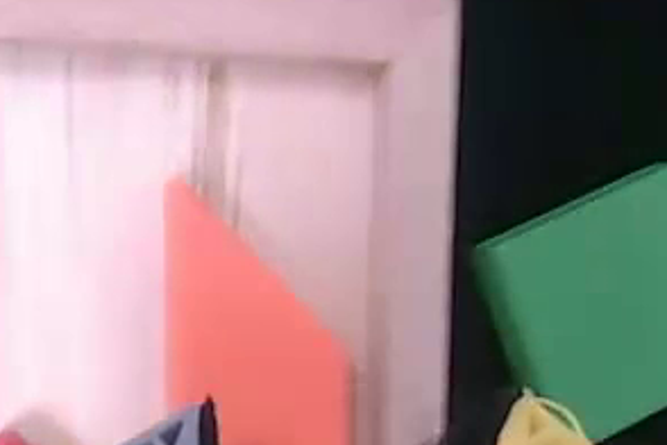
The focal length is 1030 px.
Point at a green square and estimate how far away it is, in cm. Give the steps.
Position in the image: (604, 291)
Opposite edges: (569, 202), (662, 407)
Span in the image = sqrt((662 - 569)**2 + (407 - 202)**2) = 225 px
True span ~ 3.6 cm
Depth = focal length * true span / span in the image = 1030 * 3.6 / 225 = 16.5 cm
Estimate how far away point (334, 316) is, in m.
0.156
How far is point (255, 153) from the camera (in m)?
0.150
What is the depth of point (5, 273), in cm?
14.3
